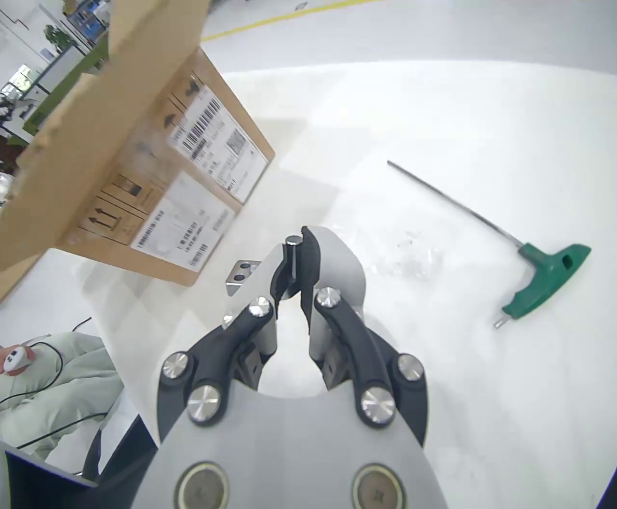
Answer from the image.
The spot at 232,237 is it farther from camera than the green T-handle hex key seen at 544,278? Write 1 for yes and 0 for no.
1
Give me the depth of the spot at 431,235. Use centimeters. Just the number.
21.2
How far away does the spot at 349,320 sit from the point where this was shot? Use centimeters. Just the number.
7.8
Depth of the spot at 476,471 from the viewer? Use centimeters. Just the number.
13.8
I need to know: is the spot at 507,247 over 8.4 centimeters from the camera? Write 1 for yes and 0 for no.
1
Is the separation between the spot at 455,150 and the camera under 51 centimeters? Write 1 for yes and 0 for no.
1
